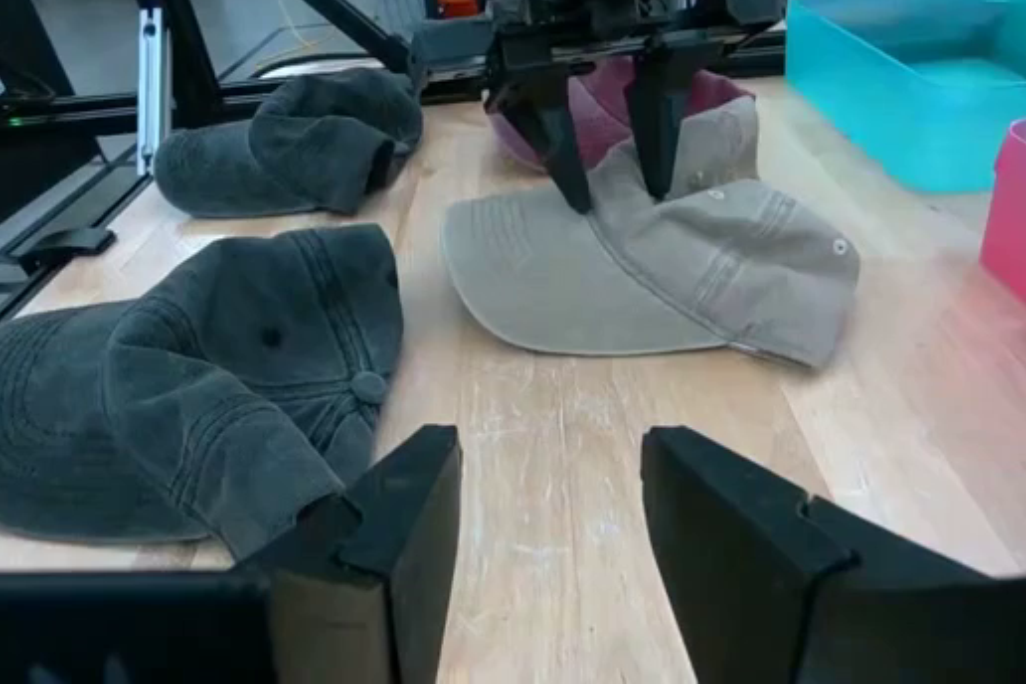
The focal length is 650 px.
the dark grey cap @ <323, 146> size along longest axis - 0.19 metres
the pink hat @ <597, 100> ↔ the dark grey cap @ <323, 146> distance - 0.20 metres
